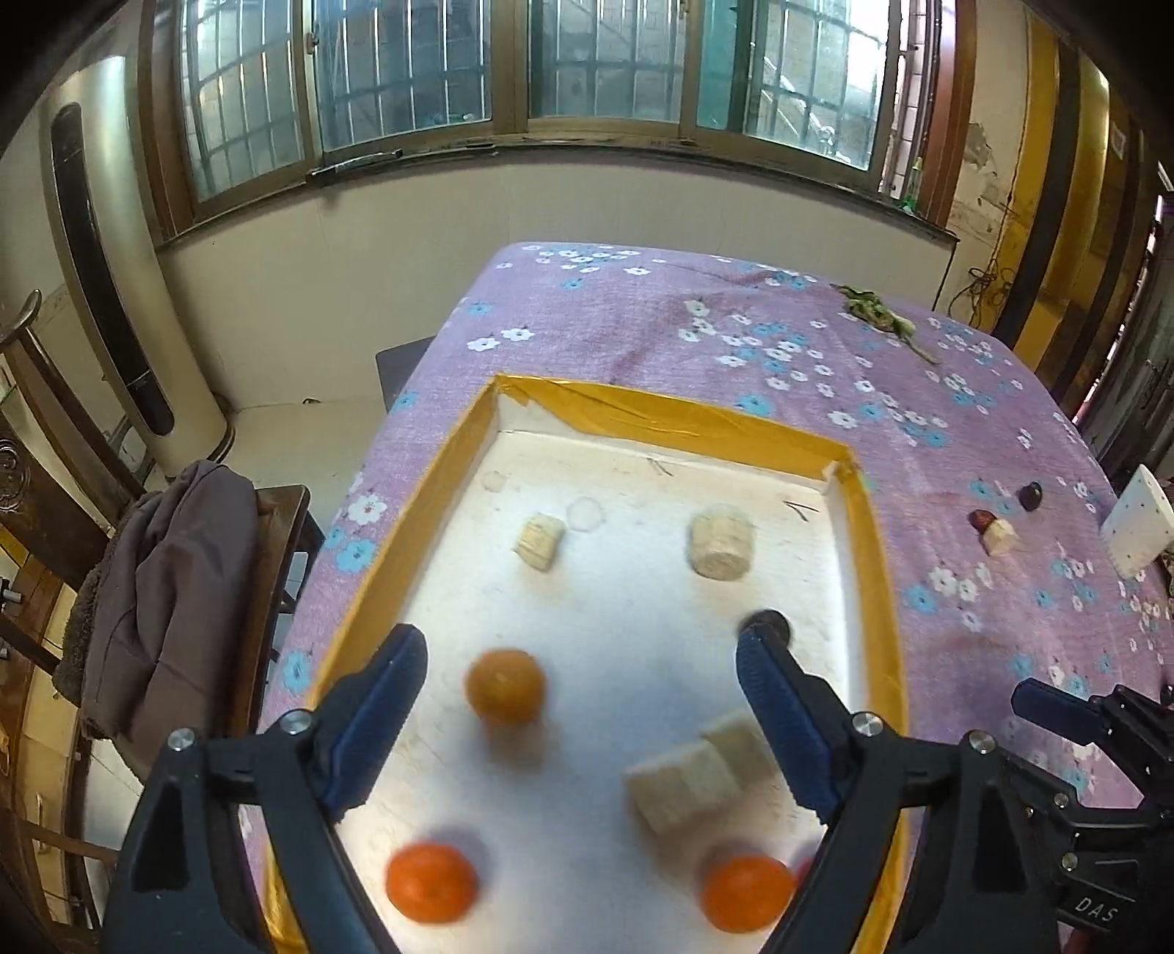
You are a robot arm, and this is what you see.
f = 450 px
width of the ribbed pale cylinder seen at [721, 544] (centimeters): 3.3
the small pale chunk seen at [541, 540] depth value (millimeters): 210
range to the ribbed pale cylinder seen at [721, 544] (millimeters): 207
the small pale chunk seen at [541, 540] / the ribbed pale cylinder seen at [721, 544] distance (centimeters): 8.5
